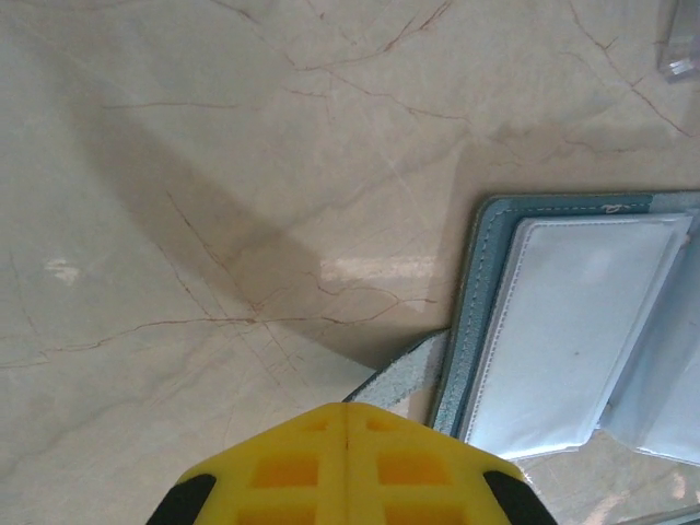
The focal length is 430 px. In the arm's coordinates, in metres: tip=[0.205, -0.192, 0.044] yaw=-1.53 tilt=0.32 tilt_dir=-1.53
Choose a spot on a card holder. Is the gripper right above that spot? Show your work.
Card holder: pixel (584, 278)
Spot straight below the gripper: (312, 347)
Gap right in the picture ~ 0.078 m
Gap up in the picture ~ 0.014 m
Picture right, in the arm's axes = (cos(yaw), sin(yaw)) = (cos(-1.53), sin(-1.53)) = (0.041, -0.999)
Picture up, in the arm's axes = (-sin(yaw), cos(yaw)) = (0.999, 0.041)
Move = gap right * picture right + gap up * picture up = 0.078 * (0.041, -0.999) + 0.014 * (0.999, 0.041) = (0.017, -0.077) m
New position = tip + move = (0.205, -0.192) + (0.017, -0.077) = (0.222, -0.269) m
Distance to move = sqrt(0.017**2 + (-0.077)**2) = 0.079 m
Lined up (within 0.02 m)? 0.079 >= 0.02, so no
